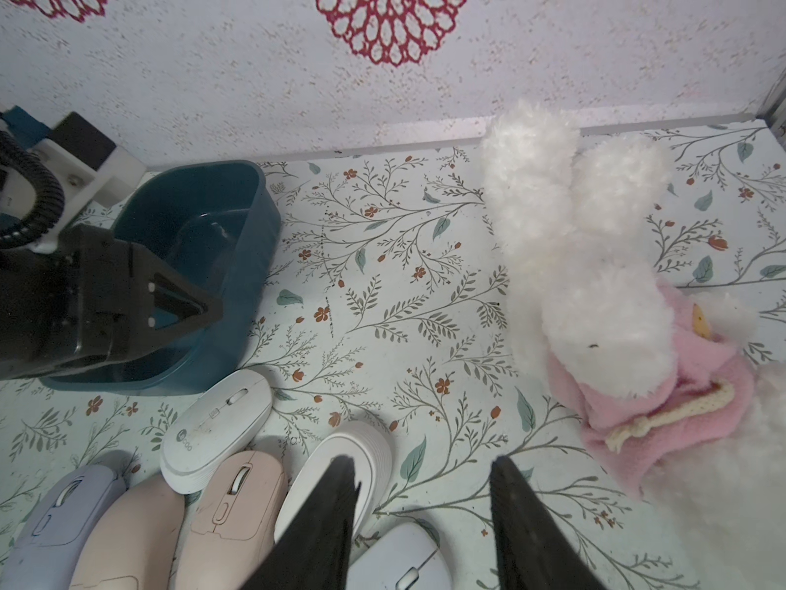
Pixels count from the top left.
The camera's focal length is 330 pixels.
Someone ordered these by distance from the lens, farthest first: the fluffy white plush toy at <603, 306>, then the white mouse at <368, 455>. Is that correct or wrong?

wrong

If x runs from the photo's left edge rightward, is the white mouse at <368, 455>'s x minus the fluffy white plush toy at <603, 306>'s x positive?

no

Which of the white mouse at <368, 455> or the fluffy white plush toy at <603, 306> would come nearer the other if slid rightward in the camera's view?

the white mouse

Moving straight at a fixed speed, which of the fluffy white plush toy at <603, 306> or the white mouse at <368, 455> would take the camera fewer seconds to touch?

the fluffy white plush toy

